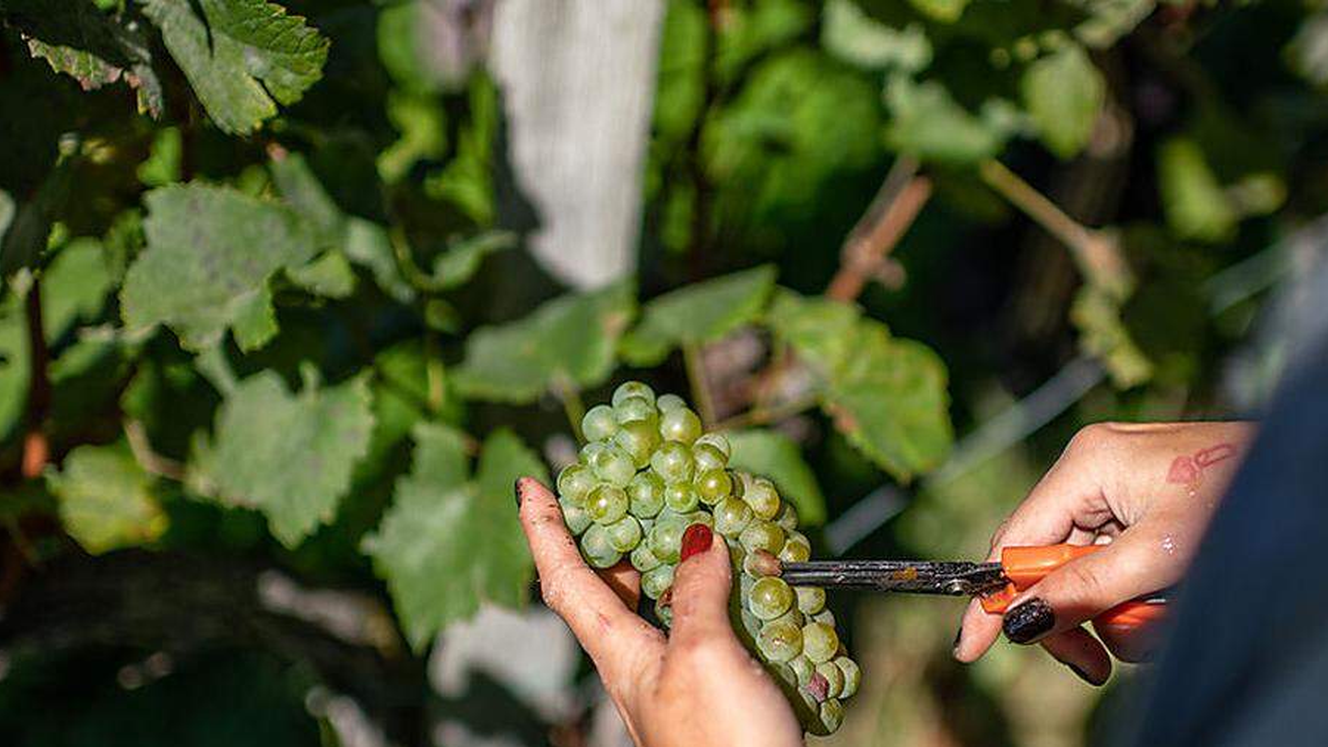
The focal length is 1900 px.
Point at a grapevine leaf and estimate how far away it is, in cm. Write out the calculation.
Pixel: (453, 532)
Endpoints: (418, 650), (499, 430)
Span in pixels = sqrt((499 - 418)**2 + (650 - 430)**2) = 234 px
Physical span ~ 10.2 cm
Depth = focal length * physical span / span in pixels = 1900 * 10.2 / 234 = 82.8 cm
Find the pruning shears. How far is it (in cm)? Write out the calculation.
Pixel: (976, 582)
Endpoints: (781, 564), (1166, 600)
Span in pixels = sqrt((1166 - 781)**2 + (600 - 564)**2) = 387 px
Physical span ~ 13.3 cm
Depth = focal length * physical span / span in pixels = 1900 * 13.3 / 387 = 65.3 cm
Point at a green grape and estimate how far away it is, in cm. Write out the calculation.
Pixel: (739, 505)
Endpoints: (588, 414), (850, 694)
Span in pixels = sqrt((850 - 588)**2 + (694 - 414)**2) = 383 px
Physical span ~ 12.9 cm
Depth = focal length * physical span / span in pixels = 1900 * 12.9 / 383 = 64.0 cm
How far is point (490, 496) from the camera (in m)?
0.833
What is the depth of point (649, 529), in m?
0.644
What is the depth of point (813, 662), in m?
0.626
